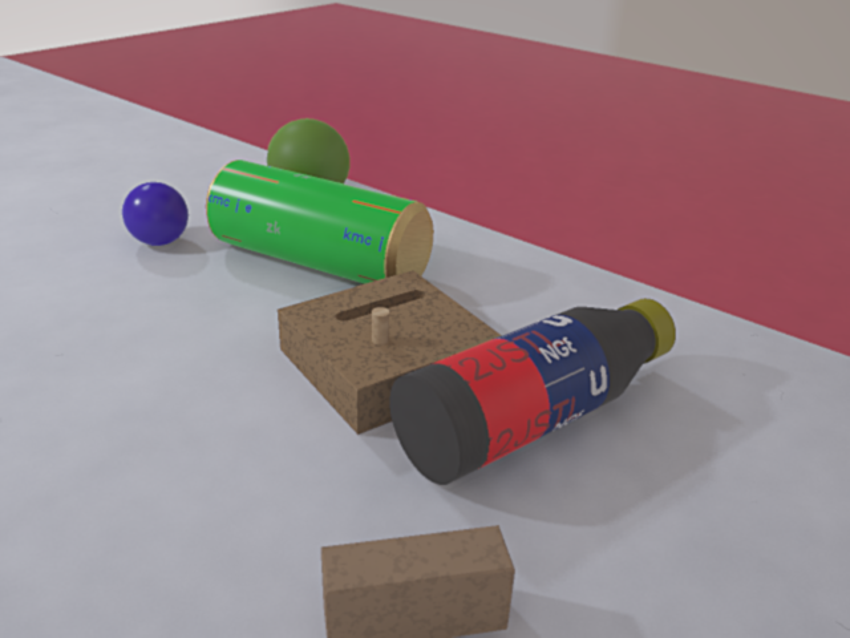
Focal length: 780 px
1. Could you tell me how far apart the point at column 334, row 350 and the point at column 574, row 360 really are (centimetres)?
11
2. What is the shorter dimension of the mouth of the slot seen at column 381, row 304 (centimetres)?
1
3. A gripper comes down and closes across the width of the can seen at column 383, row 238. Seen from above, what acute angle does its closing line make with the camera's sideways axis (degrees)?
63
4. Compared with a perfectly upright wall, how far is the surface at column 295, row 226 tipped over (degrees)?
19
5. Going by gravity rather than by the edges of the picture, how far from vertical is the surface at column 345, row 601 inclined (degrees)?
0
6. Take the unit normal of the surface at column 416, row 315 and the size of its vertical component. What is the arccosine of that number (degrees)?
0
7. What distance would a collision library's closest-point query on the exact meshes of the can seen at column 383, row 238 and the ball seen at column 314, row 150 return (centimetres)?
2
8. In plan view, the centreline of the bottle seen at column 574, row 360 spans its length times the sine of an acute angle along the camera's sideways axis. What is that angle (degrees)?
52
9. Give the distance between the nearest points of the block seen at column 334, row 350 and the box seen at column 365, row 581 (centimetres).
9
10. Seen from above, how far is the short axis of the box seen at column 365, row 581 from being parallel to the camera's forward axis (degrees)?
11
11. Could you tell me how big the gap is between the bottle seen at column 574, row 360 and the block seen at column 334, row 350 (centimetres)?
1
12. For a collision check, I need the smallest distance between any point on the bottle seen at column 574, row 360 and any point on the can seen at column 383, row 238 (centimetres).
9
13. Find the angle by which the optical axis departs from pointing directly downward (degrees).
59
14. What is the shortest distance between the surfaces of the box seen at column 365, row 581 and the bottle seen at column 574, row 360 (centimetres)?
4
